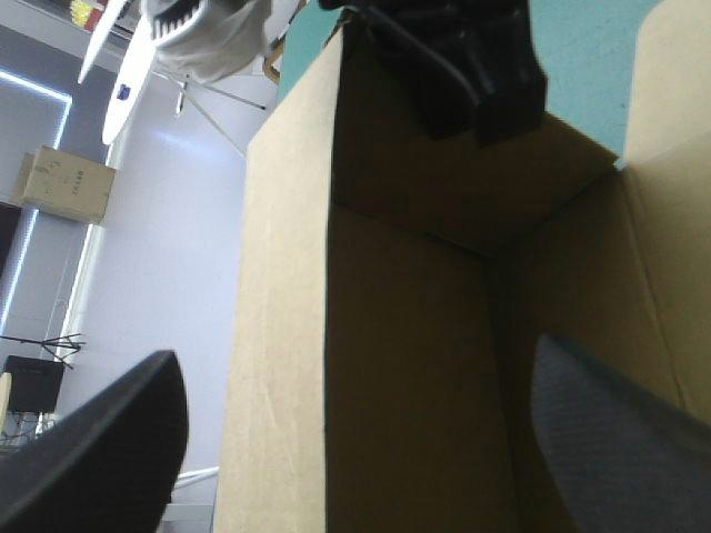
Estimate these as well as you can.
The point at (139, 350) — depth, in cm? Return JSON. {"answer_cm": 285.3}
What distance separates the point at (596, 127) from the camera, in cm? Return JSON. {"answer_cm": 32.9}
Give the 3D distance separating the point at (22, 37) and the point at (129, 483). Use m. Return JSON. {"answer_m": 4.690}
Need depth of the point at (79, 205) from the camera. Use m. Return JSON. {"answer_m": 3.775}
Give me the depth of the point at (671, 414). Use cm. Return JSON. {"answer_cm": 8.4}
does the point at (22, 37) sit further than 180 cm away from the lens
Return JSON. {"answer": true}
